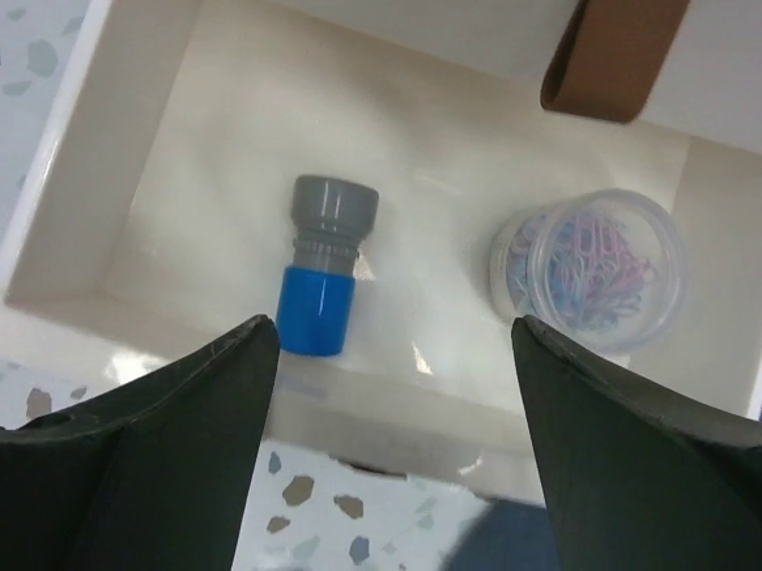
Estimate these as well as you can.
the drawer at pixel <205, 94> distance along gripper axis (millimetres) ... 101
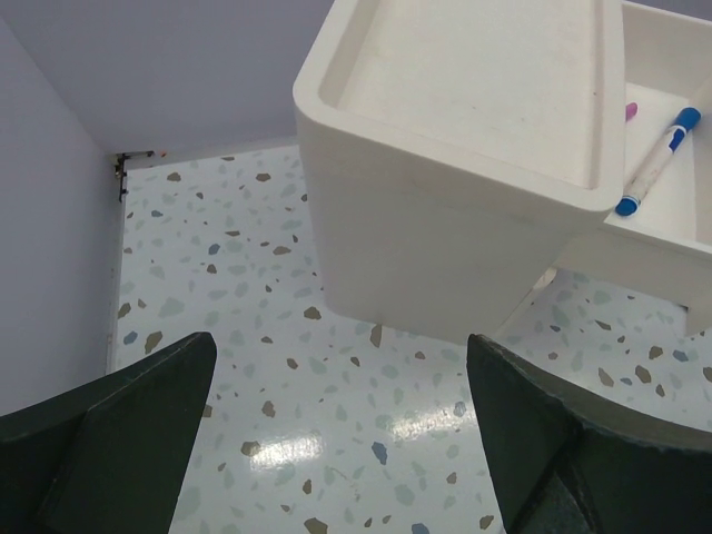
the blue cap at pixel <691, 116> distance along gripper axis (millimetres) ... 275
